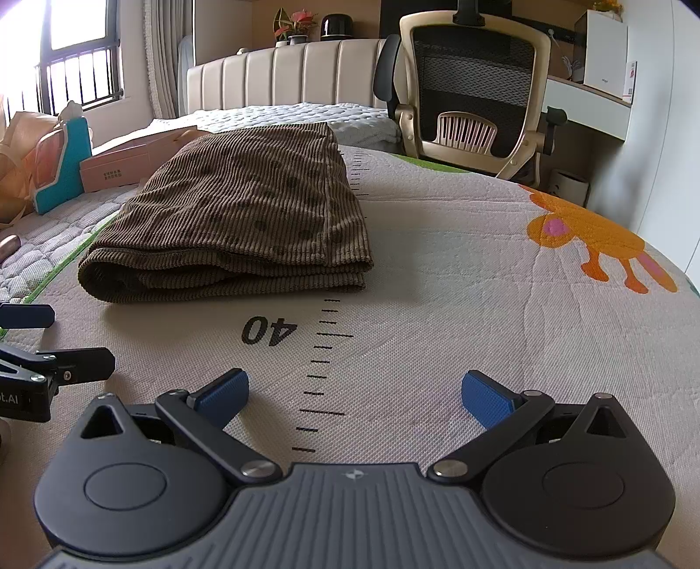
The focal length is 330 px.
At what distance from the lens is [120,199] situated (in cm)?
38.2

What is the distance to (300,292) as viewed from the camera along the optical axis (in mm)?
185

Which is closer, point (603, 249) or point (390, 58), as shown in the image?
point (603, 249)

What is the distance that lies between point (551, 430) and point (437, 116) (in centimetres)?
107.7

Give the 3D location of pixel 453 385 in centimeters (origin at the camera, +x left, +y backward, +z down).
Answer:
(-4.3, -13.4, 3.9)

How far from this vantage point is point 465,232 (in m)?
0.245

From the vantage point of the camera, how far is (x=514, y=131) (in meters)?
0.828

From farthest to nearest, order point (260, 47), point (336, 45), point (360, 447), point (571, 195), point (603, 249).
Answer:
point (260, 47)
point (571, 195)
point (336, 45)
point (603, 249)
point (360, 447)

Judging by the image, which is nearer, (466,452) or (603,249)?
(466,452)

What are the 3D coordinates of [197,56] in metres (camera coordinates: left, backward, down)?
(1.006, -1.473, -1.534)

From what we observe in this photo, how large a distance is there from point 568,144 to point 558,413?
1872 millimetres

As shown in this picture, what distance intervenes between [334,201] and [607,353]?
197 millimetres

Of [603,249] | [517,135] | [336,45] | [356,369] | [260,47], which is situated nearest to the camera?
[356,369]

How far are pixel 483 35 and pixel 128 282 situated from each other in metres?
0.992

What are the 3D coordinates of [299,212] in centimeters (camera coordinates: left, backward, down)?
(3.4, -19.7, -5.2)

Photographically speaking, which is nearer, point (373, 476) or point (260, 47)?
point (373, 476)

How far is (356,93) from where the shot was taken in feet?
4.043

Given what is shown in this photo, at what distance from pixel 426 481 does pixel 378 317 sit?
0.389 ft

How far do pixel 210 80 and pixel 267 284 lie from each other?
6.491ft

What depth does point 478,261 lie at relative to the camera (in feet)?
0.693

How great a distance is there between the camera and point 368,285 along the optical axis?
7.50 inches

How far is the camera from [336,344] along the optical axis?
0.507ft

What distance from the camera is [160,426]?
0.074 metres
